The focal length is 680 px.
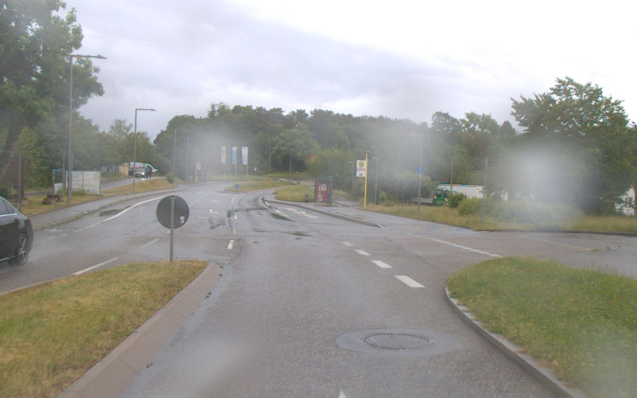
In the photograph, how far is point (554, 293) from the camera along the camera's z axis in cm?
865

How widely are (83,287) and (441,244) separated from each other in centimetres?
1275

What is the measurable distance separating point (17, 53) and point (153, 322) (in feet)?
112

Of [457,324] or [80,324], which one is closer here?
[80,324]

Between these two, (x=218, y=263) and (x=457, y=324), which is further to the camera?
(x=218, y=263)

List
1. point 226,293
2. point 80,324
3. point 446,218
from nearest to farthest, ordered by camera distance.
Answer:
point 80,324 < point 226,293 < point 446,218

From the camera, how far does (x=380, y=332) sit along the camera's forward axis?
7.58 m

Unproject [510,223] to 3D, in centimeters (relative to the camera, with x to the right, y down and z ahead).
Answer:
(826, 101, 2878)

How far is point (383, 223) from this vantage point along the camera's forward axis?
103 ft

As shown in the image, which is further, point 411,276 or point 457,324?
point 411,276

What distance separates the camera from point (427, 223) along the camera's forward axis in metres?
32.3

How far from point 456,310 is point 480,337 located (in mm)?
1620

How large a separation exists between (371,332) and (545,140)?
34.0 meters

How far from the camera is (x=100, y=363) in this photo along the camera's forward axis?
567cm

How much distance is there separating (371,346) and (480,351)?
108cm

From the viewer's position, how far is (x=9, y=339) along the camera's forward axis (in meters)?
6.12

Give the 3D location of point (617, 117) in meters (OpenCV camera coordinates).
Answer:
(17.12, -4.46, 38.23)

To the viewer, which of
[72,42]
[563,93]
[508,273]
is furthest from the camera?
[72,42]

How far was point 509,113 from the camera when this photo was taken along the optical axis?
1639 inches

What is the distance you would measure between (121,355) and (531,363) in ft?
11.9

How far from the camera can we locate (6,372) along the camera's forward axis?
5158mm

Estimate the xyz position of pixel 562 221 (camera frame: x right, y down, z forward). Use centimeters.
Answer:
(1030, 92, 2823)

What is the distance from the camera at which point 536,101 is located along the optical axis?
4193cm
